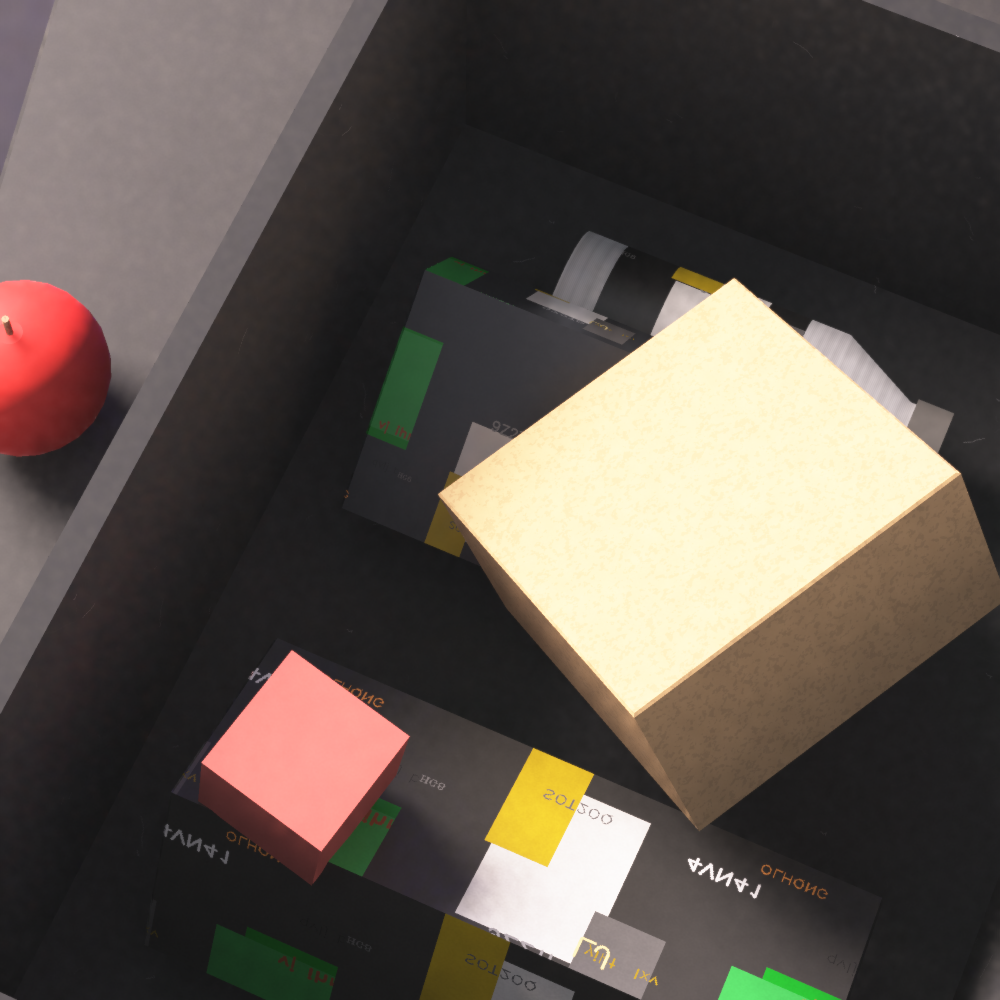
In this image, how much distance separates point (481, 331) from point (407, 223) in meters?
0.10

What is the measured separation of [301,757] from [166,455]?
100 mm

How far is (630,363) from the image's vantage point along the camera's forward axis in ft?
2.65

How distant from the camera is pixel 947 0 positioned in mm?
1008

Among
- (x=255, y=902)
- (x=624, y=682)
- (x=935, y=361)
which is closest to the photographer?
(x=624, y=682)

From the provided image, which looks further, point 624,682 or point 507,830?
point 507,830

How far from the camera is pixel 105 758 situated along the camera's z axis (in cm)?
84.2

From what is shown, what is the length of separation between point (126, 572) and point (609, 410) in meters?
0.15

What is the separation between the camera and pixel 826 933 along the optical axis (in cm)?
78.7

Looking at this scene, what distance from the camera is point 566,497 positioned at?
783mm

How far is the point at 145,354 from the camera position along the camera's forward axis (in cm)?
94.4

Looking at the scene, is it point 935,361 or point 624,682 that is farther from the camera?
point 935,361

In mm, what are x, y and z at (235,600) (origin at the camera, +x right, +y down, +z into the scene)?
(-92, 35, 905)

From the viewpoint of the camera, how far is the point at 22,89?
6.296 ft

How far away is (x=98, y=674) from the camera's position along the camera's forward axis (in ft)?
2.60

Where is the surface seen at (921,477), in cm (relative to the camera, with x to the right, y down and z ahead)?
(11.9, -0.6, 73.8)
